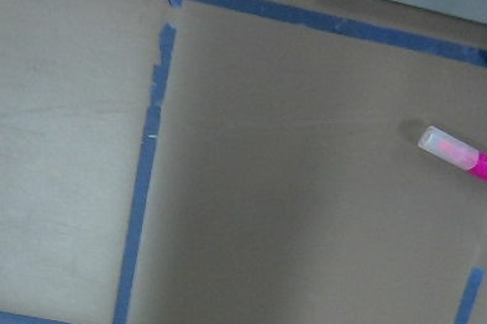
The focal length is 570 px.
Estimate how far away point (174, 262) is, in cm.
40.6
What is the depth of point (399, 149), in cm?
38.8
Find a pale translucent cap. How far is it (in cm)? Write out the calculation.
Pixel: (453, 151)
Edges: (423, 135), (476, 162)
Size in pixels = √((476 - 423)² + (162 - 135)²) = 59 px
Physical size ≈ 4.0 cm
Distance = focal length · physical size / size in pixels = 570 · 4.0 / 59 = 38.6 cm
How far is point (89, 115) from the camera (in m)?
0.38
